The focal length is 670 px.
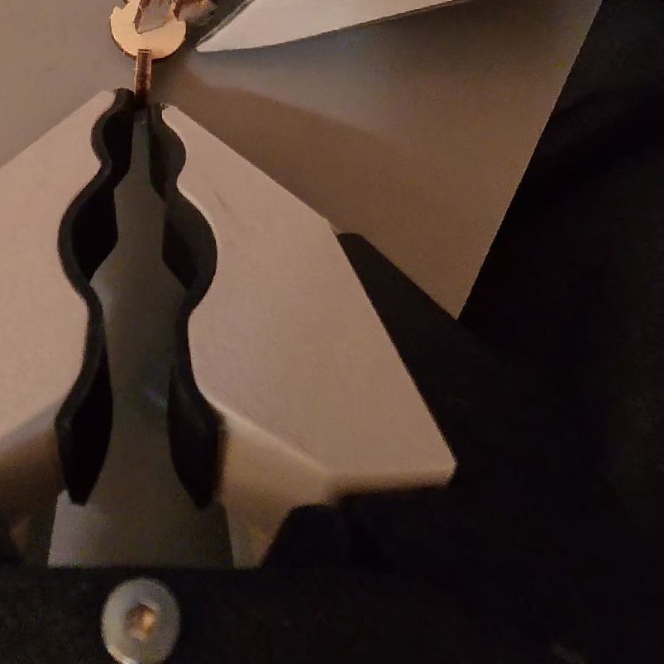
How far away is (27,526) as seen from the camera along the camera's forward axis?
0.072 meters

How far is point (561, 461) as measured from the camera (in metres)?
0.079

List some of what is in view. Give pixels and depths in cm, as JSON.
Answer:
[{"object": "wooden disc", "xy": [151, 41], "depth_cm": 13.6}]

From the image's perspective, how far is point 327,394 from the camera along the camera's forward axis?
0.078 metres

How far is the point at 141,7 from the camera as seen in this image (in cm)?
13.0
